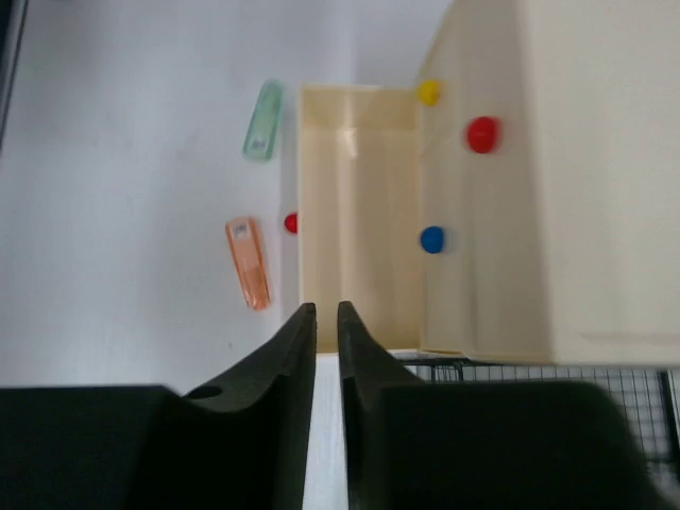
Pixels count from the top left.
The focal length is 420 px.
between the orange translucent tube and the round red drawer knob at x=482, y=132, the smaller one irl is the round red drawer knob.
In this picture, the orange translucent tube is positioned, with respect to the round red drawer knob, to the left.
Vertical direction of the orange translucent tube from the round red drawer knob in the frame: down
the round red drawer knob is the destination; in depth from the camera, the orange translucent tube goes closer
